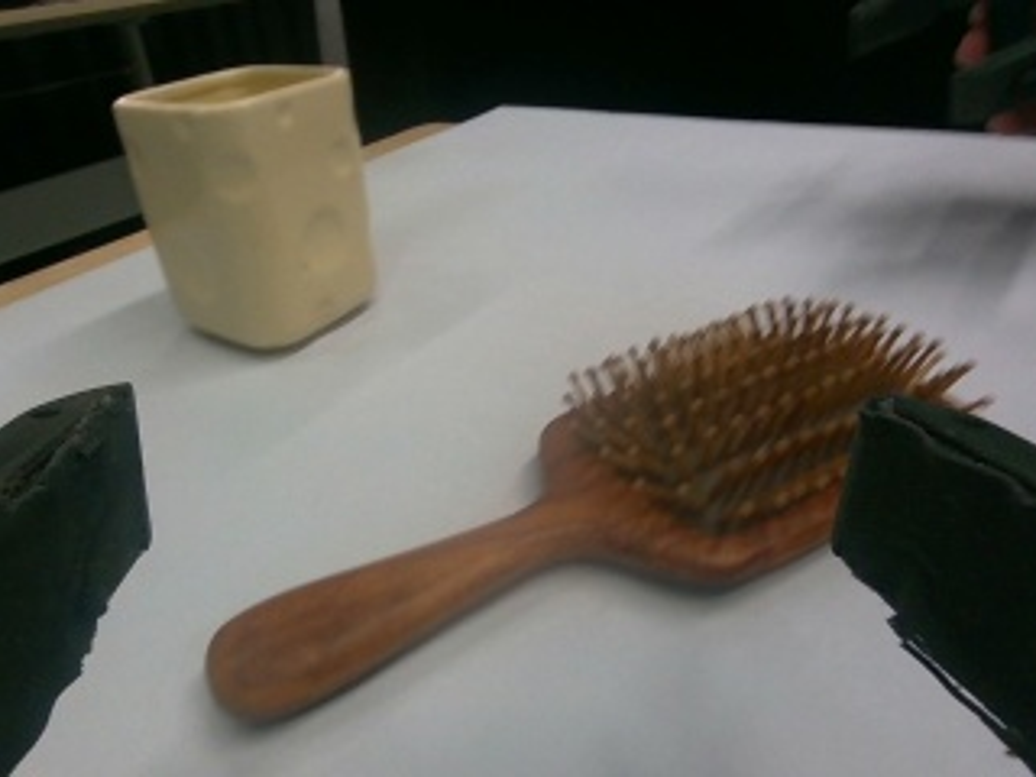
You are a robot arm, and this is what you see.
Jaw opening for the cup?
0.101 m, roughly.
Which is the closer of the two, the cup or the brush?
That would be the brush.
